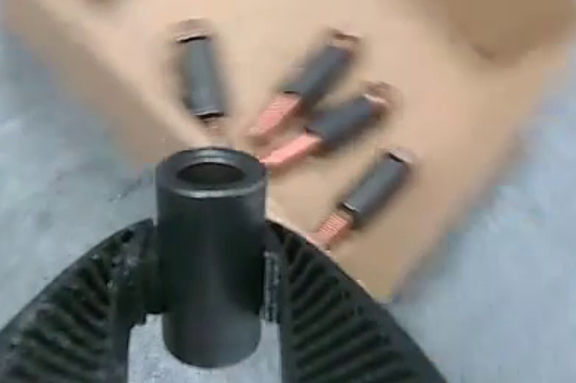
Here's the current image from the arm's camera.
Okay, and how long is the short black cylindrical sleeve @ [212, 317]?
Answer: Roughly 4.3 centimeters
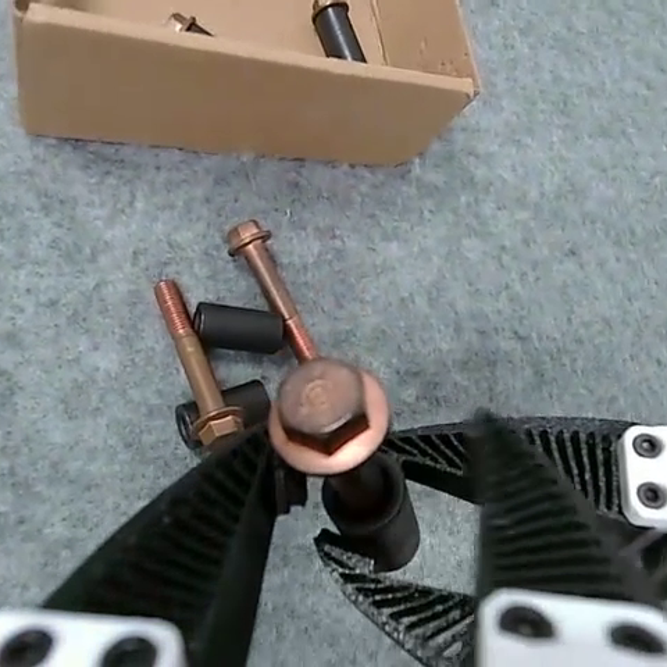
Okay, and how long is the black sleeve @ [238, 328]?
Answer: Roughly 3.6 centimeters
